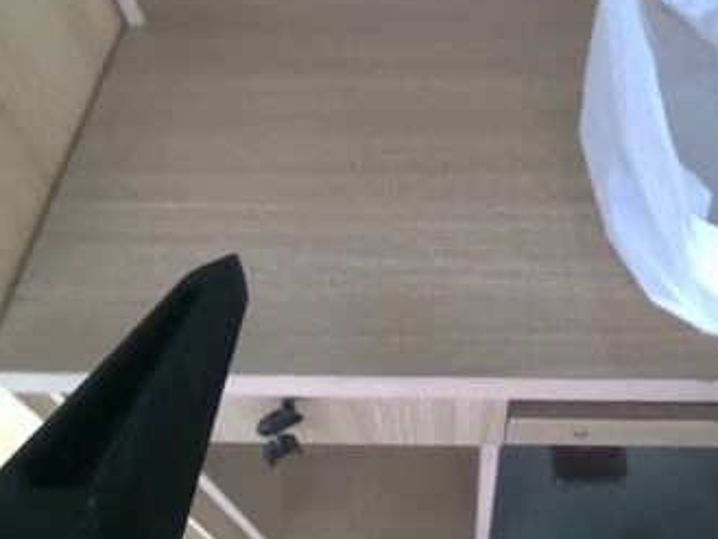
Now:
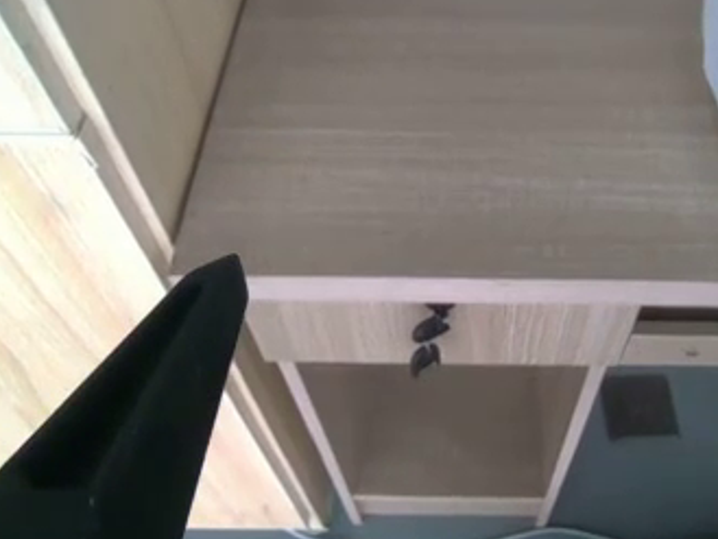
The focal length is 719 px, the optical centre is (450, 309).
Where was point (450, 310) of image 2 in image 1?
[298, 402]
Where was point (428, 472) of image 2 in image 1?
[357, 523]
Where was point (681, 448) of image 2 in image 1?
[626, 495]
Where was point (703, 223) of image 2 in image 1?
[570, 309]
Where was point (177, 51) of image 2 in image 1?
[1, 126]
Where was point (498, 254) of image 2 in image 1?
[340, 346]
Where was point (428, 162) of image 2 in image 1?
[281, 239]
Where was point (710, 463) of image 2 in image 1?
[658, 508]
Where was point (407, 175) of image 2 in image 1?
[255, 255]
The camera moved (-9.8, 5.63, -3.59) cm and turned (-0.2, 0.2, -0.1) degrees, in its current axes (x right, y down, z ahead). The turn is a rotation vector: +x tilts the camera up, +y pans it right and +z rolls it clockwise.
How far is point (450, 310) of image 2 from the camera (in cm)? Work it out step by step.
Match in image 1: (298, 402)
Lens distortion: small
With the camera's turn undone = (298, 402) rotated by (0.2, -0.2, 0.1) degrees = (295, 399)
Disparity in x = 295 - 450 = -155 px
Pixels from centre = 295 - 450 = -155 px
Depth = (focal length * move right - pixels from centre * move ahead) / disparity = (719 * (-9.8) - (-155) * (-3.59)) / (-155) = (-7046.2 - 556.45) / (-155) = -7602.65 / (-155) = 49.0 cm
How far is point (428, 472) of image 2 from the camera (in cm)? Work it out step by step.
Match in image 1: (357, 523)
Lens distortion: small
With the camera's turn undone = (357, 523) rotated by (0.2, -0.2, 0.1) degrees = (354, 520)
Disparity in x = 354 - 428 = -74 px
Pixels from centre = 354 - 450 = -96 px
Depth = (focal length * move right - pixels from centre * move ahead) / disparity = (719 * (-9.8) - (-96) * (-3.59)) / (-74) = (-7046.2 - 344.64) / (-74) = -7390.84 / (-74) = 99.9 cm
